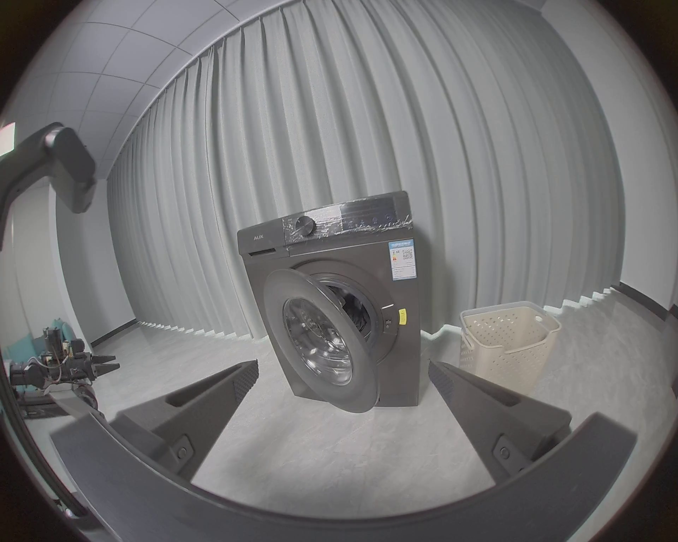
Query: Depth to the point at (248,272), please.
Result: ~653 mm
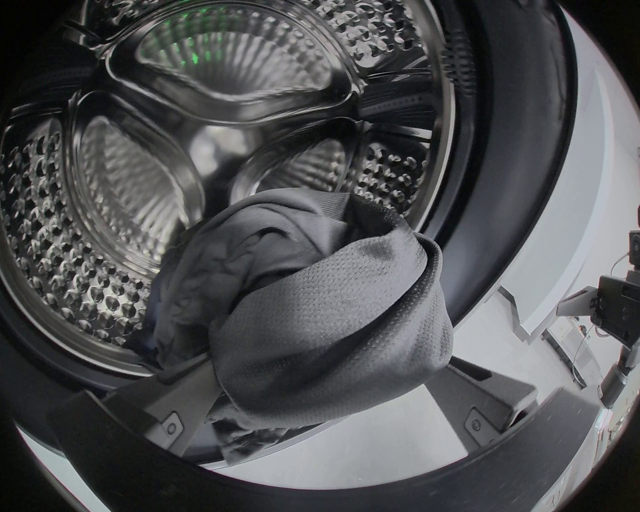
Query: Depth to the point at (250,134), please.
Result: ~189 mm
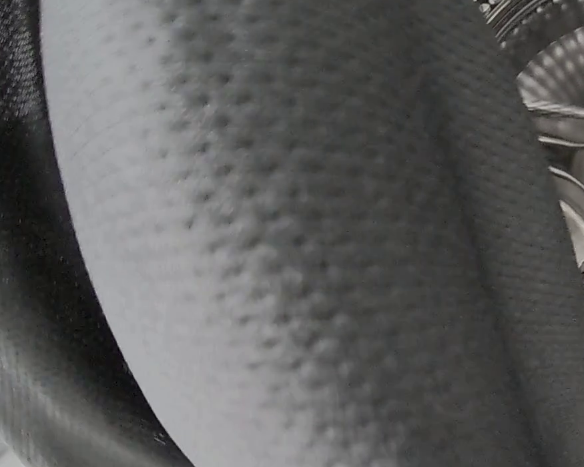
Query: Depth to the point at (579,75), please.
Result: ~296 mm
